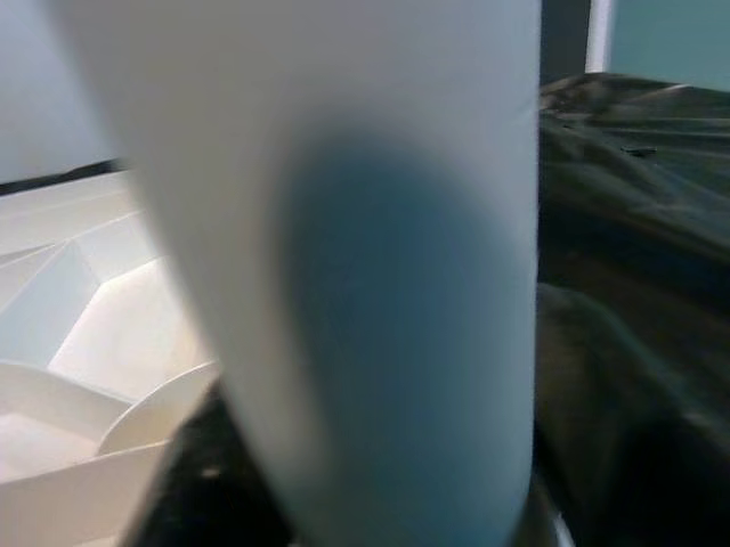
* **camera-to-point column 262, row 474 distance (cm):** 6
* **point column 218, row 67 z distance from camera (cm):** 5
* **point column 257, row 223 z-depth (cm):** 5
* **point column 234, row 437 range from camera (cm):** 6
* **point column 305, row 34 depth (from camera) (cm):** 5
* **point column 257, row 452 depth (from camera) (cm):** 6
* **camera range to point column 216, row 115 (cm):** 5
